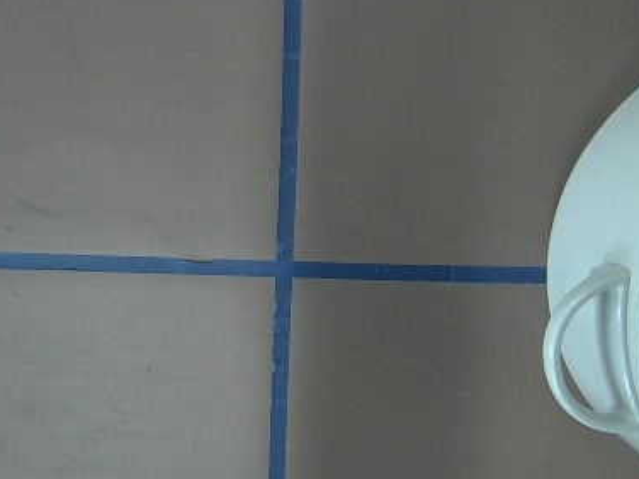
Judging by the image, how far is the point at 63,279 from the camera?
456 millimetres

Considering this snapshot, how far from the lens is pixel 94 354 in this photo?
0.464 metres

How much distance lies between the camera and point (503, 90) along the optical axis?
0.453m

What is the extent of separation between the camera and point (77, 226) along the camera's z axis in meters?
0.452

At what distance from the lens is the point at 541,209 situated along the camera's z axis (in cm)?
46.4

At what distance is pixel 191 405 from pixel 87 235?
120 mm

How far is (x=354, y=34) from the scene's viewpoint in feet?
1.458

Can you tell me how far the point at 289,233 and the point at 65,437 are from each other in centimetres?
18.7

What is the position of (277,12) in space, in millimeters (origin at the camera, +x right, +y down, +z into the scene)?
(-23, -127, 440)

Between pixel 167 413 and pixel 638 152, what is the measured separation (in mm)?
297

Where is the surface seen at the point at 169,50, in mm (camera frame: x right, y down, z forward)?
(-85, -107, 440)

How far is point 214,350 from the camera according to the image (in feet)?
1.533

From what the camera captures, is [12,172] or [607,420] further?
[12,172]

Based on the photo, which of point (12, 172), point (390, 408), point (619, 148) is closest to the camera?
point (619, 148)

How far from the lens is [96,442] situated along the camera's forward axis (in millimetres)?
472

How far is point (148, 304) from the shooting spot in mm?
461

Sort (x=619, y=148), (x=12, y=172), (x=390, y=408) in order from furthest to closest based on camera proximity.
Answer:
(x=390, y=408) > (x=12, y=172) > (x=619, y=148)

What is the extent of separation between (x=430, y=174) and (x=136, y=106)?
0.567ft

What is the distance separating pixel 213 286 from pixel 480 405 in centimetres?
17.5

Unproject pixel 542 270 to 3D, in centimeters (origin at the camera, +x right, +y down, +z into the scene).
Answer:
(12.9, 1.8, 46.8)

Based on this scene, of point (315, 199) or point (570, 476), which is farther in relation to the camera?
point (570, 476)

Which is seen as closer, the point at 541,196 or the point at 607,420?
the point at 607,420

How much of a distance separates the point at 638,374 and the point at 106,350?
11.36 inches
